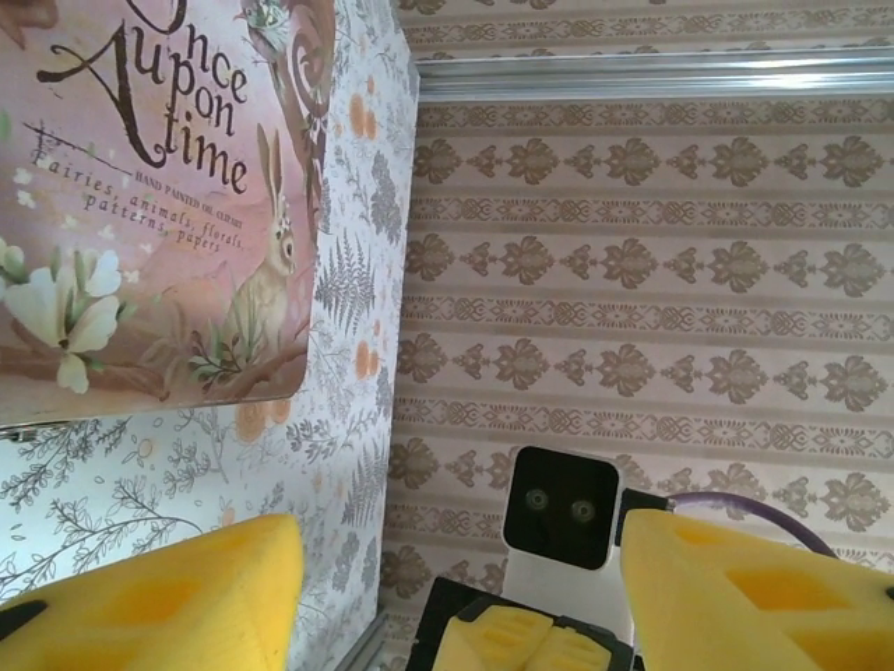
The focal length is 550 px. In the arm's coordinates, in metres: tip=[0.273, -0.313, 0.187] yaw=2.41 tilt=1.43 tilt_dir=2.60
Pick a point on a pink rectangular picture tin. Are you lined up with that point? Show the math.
Pink rectangular picture tin: pixel (162, 125)
Where the gripper would land if it went straight down: (25, 501)
Error right in the picture: about 0.055 m
Error up in the picture: about 0.075 m
Picture right, in the arm's axes = (cos(yaw), sin(yaw)) = (cos(2.41), sin(2.41)) = (-0.744, 0.668)
Picture up, in the arm's axes = (-sin(yaw), cos(yaw)) = (-0.668, -0.744)
Move = error right * picture right + error up * picture up = 0.055 * (-0.744, 0.668) + 0.075 * (-0.668, -0.744) = (-0.091, -0.019) m
Target = tip + move = (0.273, -0.313) + (-0.091, -0.019) = (0.182, -0.332) m
Length of the move = sqrt((-0.091)^2 + (-0.019)^2) = 0.093 m
Lined up (within 0.02 m)? 0.093 >= 0.02, so no
